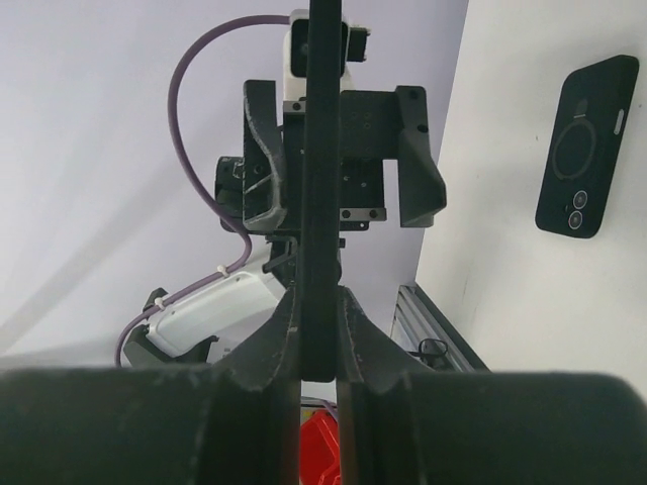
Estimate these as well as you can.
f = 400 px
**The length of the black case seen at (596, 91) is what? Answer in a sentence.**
My estimate is 14.9 centimetres.

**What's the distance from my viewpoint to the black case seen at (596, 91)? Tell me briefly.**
Approximately 33.1 centimetres.

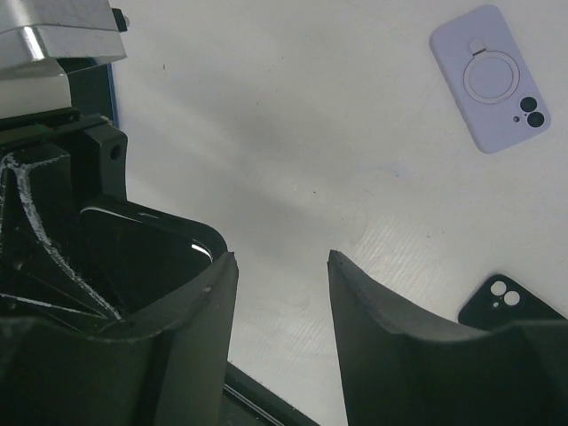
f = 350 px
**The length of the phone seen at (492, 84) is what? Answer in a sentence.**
My estimate is 15.0 centimetres.

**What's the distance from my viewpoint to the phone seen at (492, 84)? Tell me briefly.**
Approximately 37.0 centimetres.

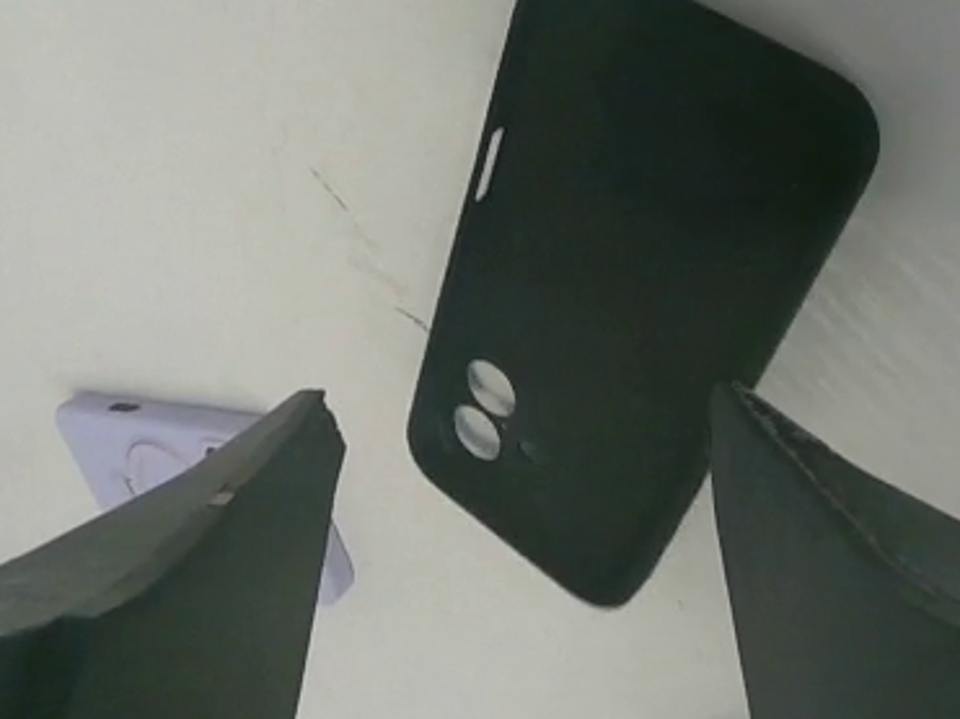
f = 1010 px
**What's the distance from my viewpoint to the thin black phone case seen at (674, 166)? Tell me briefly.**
Approximately 19.7 centimetres.

